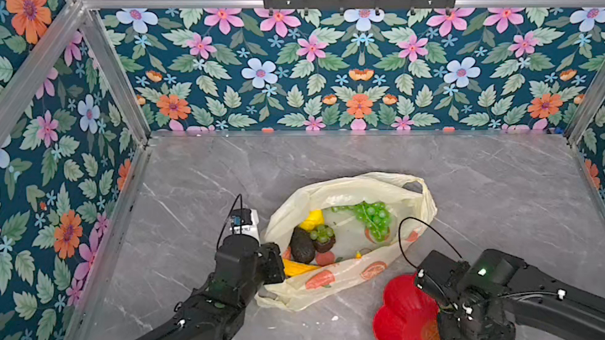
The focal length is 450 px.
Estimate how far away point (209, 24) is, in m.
1.01
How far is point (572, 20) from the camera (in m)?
1.01
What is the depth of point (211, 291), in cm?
69.9
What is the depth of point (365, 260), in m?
0.88
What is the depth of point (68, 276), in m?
0.95
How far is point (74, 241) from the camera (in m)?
0.98
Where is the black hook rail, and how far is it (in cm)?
(343, 2), 93.9 cm
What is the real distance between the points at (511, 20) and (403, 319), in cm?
69.8
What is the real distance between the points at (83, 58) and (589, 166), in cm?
127.9
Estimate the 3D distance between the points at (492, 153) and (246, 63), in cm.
67.2
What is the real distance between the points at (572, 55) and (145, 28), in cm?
100.1
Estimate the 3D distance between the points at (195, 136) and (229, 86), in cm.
19.2
